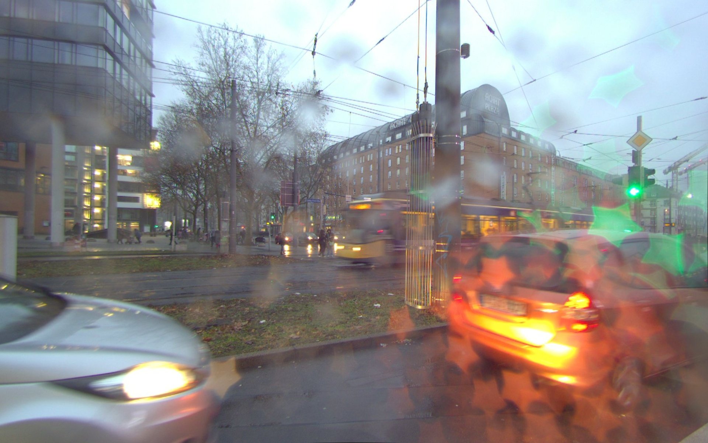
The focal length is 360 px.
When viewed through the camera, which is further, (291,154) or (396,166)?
(291,154)

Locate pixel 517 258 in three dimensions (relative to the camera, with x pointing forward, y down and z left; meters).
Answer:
(3.83, 0.35, -1.70)

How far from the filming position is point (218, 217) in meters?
20.1

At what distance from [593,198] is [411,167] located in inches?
298

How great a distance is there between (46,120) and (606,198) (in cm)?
3957

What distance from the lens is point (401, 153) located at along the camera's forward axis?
6.22 m

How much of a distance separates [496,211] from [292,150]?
24.8 meters

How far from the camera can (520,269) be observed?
3.79 meters

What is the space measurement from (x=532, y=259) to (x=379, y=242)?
39.5 ft

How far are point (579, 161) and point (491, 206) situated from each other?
8878 mm

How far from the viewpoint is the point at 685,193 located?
955 cm

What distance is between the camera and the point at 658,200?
9857 millimetres

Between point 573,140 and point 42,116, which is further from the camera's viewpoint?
point 42,116

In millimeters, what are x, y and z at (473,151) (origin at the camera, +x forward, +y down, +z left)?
(67959, -13075, -21798)

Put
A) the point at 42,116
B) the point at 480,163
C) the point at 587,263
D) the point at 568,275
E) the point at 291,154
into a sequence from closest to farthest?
1. the point at 568,275
2. the point at 587,263
3. the point at 42,116
4. the point at 291,154
5. the point at 480,163

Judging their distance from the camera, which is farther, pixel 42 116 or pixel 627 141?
pixel 42 116

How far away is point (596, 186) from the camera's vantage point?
10.7 metres

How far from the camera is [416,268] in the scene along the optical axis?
253 inches

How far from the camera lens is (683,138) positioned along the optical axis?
31.2 ft

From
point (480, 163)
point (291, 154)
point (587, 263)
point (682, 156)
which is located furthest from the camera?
point (480, 163)

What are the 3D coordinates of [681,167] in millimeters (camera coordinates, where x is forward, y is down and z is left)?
(9582, -1440, -8563)

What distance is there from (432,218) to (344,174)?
15224 millimetres

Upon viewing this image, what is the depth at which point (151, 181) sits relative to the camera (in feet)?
201
